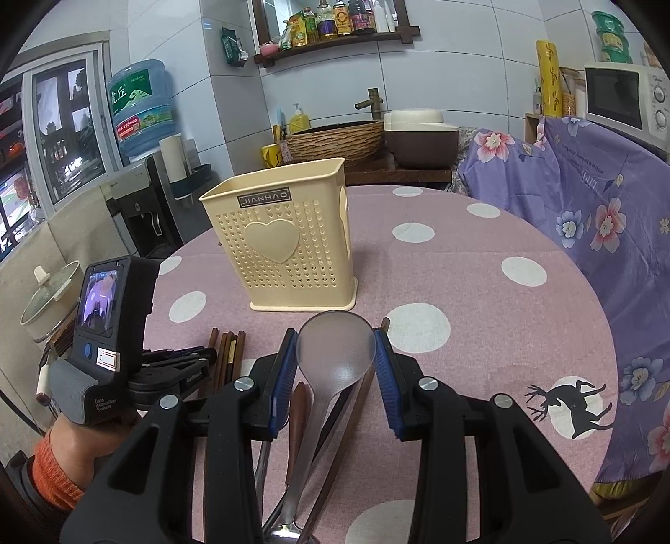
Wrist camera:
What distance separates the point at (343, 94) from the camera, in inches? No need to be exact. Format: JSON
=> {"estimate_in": 39}
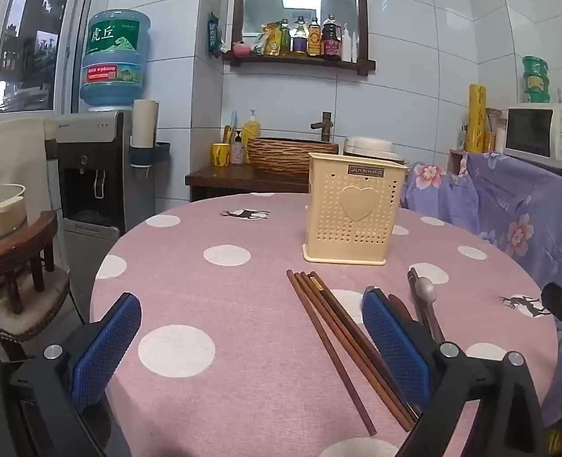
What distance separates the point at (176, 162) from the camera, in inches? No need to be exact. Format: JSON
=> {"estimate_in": 41}
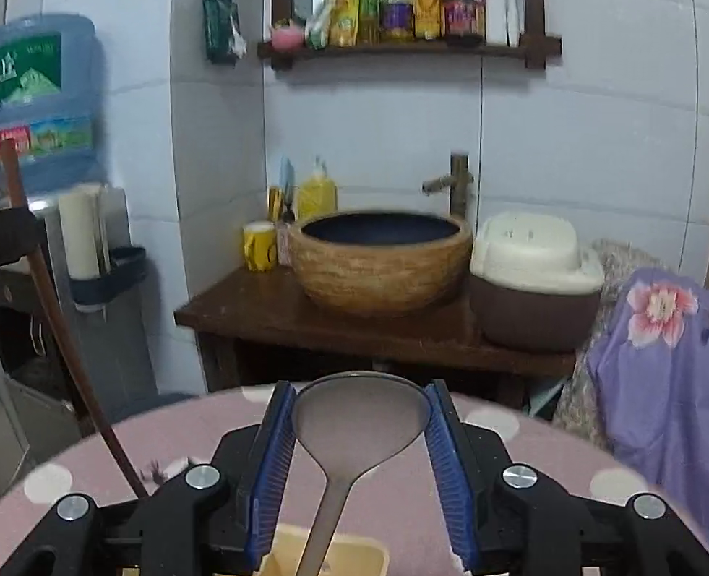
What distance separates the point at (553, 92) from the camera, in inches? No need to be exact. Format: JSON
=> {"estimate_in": 37}
